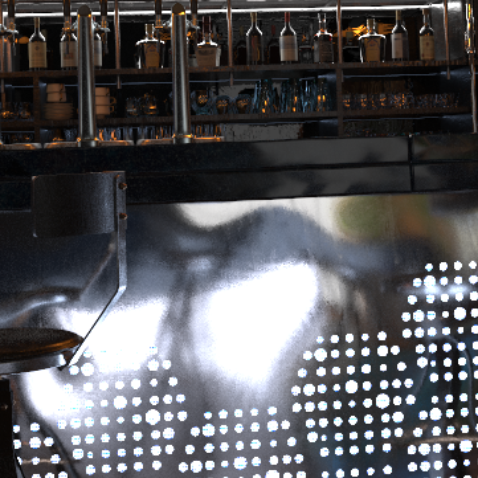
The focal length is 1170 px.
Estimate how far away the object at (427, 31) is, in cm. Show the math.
Edge pixels: (425, 8), (427, 61)
Actual size ≈ 28.5 cm
Size in pixels = sqrt((427 - 425)^2 + (61 - 8)^2) = 53 px
Distance from the camera = focal length * actual size / size in pixels = 1170 * 28.5 / 53 = 629.2 cm
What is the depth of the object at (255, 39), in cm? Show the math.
Edge pixels: (253, 12), (255, 65)
Actual size ≈ 27.3 cm
Size in pixels = sqrt((255 - 253)^2 + (65 - 12)^2) = 53 px
Distance from the camera = focal length * actual size / size in pixels = 1170 * 27.3 / 53 = 602.7 cm
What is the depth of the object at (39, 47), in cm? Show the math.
Edge pixels: (38, 17), (38, 70)
Actual size ≈ 26.7 cm
Size in pixels = 70 - 17 = 53 px
Distance from the camera = focal length * actual size / size in pixels = 1170 * 26.7 / 53 = 589.4 cm
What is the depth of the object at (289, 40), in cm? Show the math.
Edge pixels: (286, 12), (289, 63)
Actual size ≈ 26.7 cm
Size in pixels = sqrt((289 - 286)^2 + (63 - 12)^2) = 51 px
Distance from the camera = focal length * actual size / size in pixels = 1170 * 26.7 / 51 = 612.5 cm
